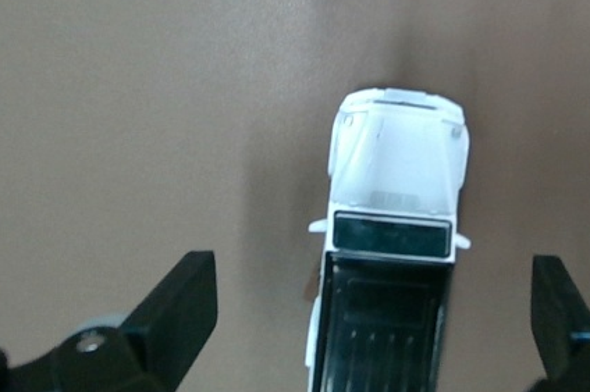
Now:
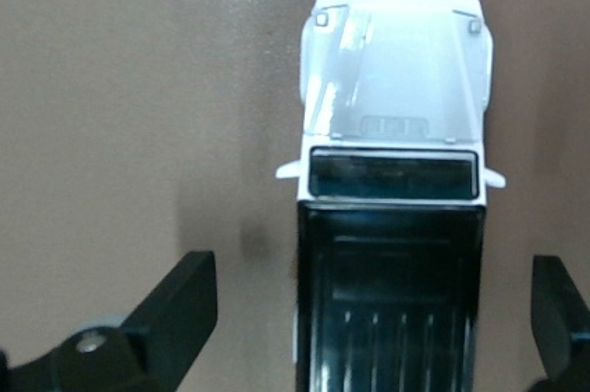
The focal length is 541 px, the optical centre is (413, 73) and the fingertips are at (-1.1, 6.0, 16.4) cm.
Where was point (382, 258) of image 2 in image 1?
[380, 295]
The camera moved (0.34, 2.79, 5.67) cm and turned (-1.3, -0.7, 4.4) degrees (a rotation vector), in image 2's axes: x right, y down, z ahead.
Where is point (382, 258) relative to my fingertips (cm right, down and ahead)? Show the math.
In image 1: (380, 295)
Lens distortion: small
Corrected for the turn = (380, 295) rotated by (1.3, 0.7, -4.4) degrees = (403, 282)
Disparity in y = 282 − 258 = 24 px
Pixels from centre = 282 − 73 = 209 px
Depth = (focal length × move down − pixels from centre × move ahead) ÷ disparity = (541 × 2.79 − 209 × 5.67) ÷ 24 = (1509.39 − 1185.03) ÷ 24 = 324.36 ÷ 24 = 13.5 cm
Right of the camera = (x − centre x) × depth ÷ focal length = (382 − 413) × 13.5 ÷ 541 = -0.8 cm
Down from the camera = (y − centre y) × depth ÷ focal length = (258 − 73) × 13.5 ÷ 541 = 4.6 cm
Offset = (right, down, depth) − fingertips = (-0.8, 4.6, 13.5) − (-1.1, 6.0, 16.4) = (0.3, -1.4, -2.9) cm
Between the fingers? maybe
